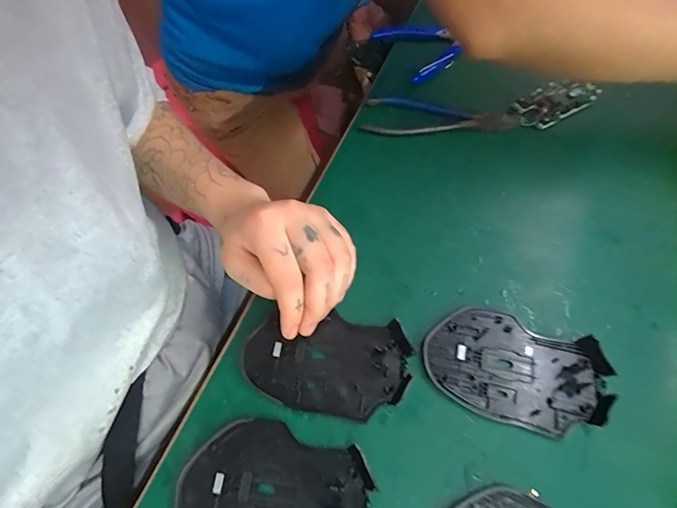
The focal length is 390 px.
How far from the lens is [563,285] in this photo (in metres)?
0.305

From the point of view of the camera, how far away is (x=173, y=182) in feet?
1.156

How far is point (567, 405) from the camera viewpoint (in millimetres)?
255

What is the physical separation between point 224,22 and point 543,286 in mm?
552

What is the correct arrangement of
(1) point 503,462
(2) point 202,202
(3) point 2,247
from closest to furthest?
1. (3) point 2,247
2. (1) point 503,462
3. (2) point 202,202

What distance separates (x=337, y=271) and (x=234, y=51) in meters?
0.500

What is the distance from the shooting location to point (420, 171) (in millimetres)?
388

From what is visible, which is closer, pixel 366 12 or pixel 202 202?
pixel 202 202

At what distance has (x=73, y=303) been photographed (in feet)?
0.770

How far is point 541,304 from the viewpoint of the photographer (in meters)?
0.295

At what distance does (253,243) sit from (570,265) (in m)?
0.246

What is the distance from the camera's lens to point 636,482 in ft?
0.778

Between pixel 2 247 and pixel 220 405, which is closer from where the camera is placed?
pixel 2 247

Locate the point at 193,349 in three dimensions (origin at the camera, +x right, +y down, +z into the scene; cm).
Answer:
(-12.8, 8.4, 34.8)

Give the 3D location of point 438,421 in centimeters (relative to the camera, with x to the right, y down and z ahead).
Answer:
(6.5, 10.8, 25.5)

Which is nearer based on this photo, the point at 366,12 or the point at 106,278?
the point at 106,278

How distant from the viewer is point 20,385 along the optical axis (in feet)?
0.736

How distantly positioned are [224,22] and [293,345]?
512 mm

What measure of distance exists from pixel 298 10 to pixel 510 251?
1.452ft

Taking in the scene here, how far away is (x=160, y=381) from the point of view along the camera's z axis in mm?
333

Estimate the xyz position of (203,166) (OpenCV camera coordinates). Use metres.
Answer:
(-0.118, -0.077, 0.344)

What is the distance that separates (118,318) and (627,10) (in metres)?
0.459

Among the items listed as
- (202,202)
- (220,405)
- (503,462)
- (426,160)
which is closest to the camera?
(503,462)
